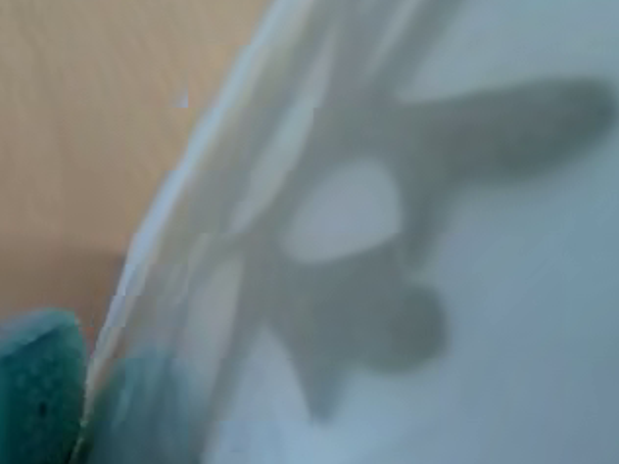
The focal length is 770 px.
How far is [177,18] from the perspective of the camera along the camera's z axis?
0.199 meters

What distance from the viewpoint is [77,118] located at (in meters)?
0.180

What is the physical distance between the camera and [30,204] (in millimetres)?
168

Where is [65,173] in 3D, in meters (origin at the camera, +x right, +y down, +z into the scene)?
(-0.056, -0.014, 0.173)

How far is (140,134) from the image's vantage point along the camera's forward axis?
181 mm

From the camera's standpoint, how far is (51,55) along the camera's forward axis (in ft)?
0.616

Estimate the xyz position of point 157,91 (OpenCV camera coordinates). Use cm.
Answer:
(-3.7, -3.4, 18.7)

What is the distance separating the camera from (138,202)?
0.565 feet

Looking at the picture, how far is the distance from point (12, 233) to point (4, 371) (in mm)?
80

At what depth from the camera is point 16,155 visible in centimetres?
17.3

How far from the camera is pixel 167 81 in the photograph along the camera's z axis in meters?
0.189

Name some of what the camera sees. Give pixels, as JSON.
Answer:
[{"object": "card", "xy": [502, 349]}]
